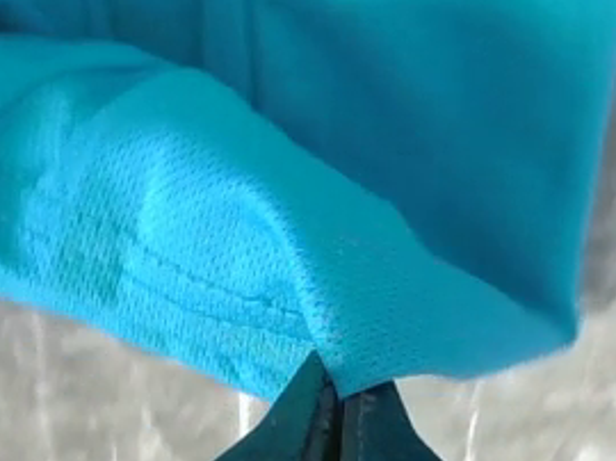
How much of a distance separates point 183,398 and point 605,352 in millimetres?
143

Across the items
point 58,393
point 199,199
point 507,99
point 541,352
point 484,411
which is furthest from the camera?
point 58,393

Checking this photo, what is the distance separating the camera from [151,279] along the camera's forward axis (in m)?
0.15

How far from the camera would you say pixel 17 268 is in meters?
0.16

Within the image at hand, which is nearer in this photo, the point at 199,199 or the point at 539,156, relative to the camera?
the point at 199,199

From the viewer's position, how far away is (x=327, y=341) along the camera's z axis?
13.0cm

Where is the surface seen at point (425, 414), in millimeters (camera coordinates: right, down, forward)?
(36, 56, 268)

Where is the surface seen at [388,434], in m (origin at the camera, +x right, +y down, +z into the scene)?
(0.009, 0.024, 0.102)

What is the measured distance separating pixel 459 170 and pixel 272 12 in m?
0.06

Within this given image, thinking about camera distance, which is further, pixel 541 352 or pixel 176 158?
pixel 541 352

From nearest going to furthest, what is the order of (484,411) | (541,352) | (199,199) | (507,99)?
(199,199) < (507,99) < (541,352) < (484,411)

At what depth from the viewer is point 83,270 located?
0.15m

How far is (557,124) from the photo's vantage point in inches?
7.72

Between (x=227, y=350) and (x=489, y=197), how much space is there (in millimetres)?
81

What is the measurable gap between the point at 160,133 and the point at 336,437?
0.07 meters

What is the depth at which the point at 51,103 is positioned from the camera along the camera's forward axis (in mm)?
161

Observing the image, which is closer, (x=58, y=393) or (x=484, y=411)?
(x=484, y=411)

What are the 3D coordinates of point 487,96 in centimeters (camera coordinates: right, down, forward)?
(4.0, -2.9, 19.7)

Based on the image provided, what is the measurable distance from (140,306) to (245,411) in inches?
6.04

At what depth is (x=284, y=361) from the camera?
0.15 m

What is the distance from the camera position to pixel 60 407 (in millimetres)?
335

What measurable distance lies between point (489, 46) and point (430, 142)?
0.03 m

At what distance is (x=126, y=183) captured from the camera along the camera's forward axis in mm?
150
